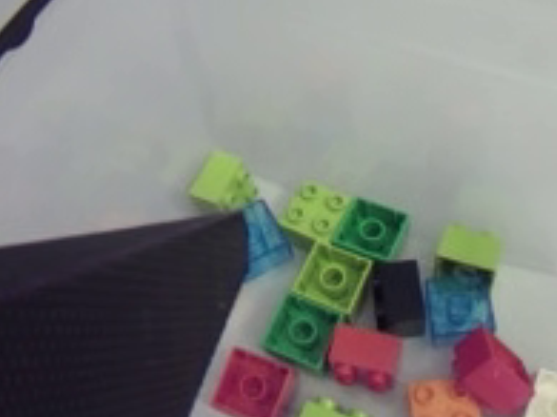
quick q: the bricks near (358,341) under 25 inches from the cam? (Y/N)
Y
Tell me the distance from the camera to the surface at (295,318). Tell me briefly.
13 inches.
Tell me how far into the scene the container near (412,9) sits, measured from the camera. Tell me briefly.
Estimated at 9 inches.
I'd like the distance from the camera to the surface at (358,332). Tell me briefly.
Approximately 12 inches.
